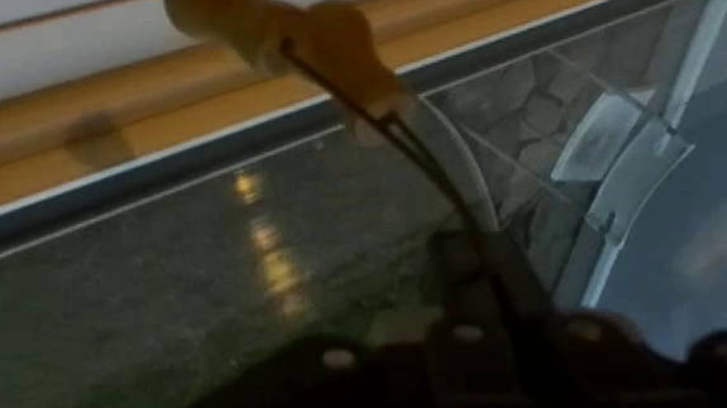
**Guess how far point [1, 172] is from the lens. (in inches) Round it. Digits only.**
10

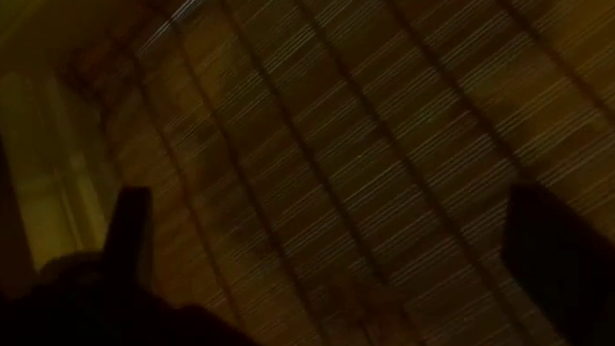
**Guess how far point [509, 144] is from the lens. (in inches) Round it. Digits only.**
16

